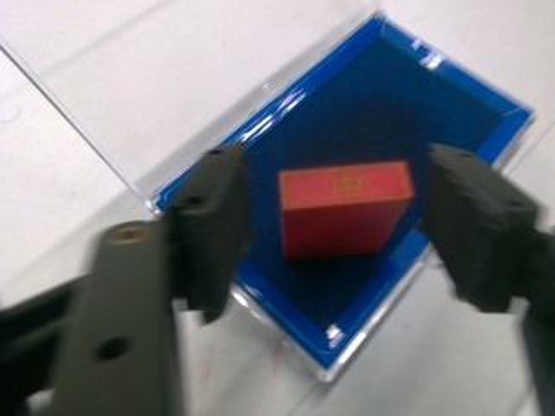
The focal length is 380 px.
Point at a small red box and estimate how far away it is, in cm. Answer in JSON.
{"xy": [344, 205], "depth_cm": 9.5}
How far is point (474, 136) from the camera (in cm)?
15.1
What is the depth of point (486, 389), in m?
0.13
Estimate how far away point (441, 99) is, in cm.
15.9
